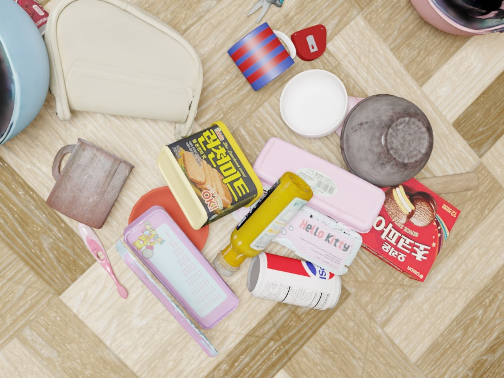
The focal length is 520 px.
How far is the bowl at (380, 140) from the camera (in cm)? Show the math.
Edge pixels: (340, 140), (433, 140)
Real size ≈ 14.0 cm
Size in pixels = 433 - 340 = 93 px
Depth = focal length · real size / size in pixels = 520 · 14.0 / 93 = 78.3 cm
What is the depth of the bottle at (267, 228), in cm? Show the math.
Edge pixels: (303, 179), (218, 273)
Real size ≈ 18.7 cm
Size in pixels = √((303 - 218)² + (273 - 179)²) = 127 px
Depth = focal length · real size / size in pixels = 520 · 18.7 / 127 = 76.6 cm
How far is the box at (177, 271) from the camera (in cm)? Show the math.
Edge pixels: (120, 239), (217, 353)
Real size ≈ 21.1 cm
Size in pixels = √((217 - 120)² + (353 - 239)²) = 150 px
Depth = focal length · real size / size in pixels = 520 · 21.1 / 150 = 73.1 cm
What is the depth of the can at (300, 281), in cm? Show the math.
Edge pixels: (248, 272), (341, 291)
Real size ≈ 14.8 cm
Size in pixels = √((341 - 248)² + (291 - 272)²) = 95 px
Depth = focal length · real size / size in pixels = 520 · 14.8 / 95 = 81.0 cm
